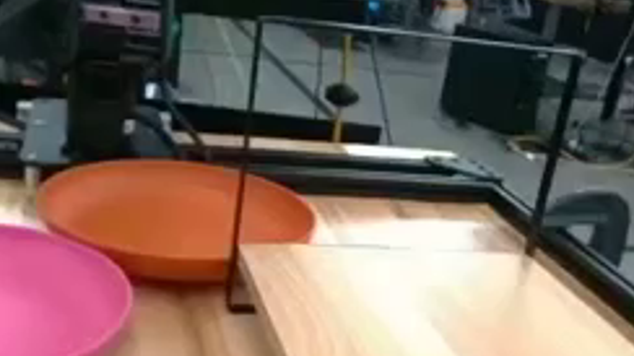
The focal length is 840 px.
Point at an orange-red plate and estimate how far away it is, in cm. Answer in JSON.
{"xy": [167, 214], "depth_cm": 64.7}
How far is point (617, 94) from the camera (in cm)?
428.0
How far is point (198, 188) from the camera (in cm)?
68.0
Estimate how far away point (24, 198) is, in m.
0.661
